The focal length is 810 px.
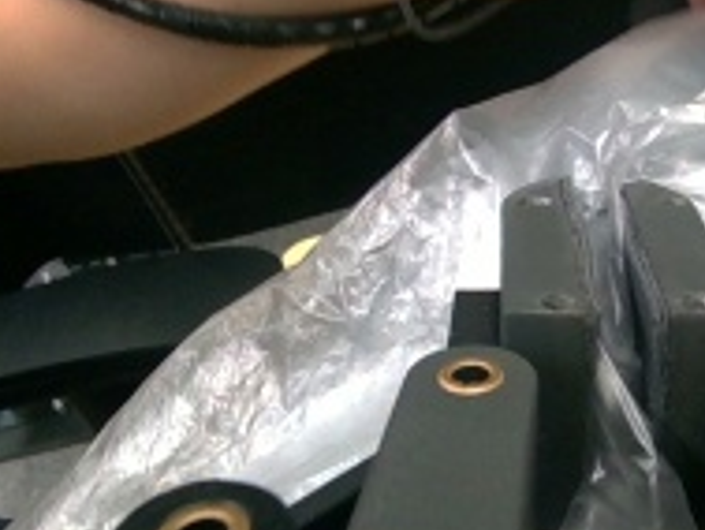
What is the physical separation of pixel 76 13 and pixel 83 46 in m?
0.01

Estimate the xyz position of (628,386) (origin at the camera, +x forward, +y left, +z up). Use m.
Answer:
(0.088, -0.031, -0.014)

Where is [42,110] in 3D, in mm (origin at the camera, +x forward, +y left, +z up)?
(330, 113, 59)

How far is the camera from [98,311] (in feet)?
1.78

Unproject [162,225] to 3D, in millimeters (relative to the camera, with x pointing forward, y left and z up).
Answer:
(1600, 338, 76)

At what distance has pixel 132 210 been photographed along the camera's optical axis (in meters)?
1.59

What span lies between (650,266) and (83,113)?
28.5cm

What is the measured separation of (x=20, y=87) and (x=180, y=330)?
21.1 centimetres

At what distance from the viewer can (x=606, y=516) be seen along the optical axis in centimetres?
8.3

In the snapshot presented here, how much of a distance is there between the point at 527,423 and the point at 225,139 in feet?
4.59

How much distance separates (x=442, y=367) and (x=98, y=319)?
489 millimetres

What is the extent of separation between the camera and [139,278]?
554mm

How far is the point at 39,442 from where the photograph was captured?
153.7 cm

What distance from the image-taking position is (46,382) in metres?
0.53

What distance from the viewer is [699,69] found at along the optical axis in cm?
11.8

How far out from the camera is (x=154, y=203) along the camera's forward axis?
1559 mm

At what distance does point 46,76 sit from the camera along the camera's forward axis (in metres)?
0.32

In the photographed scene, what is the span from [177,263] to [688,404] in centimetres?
50.0
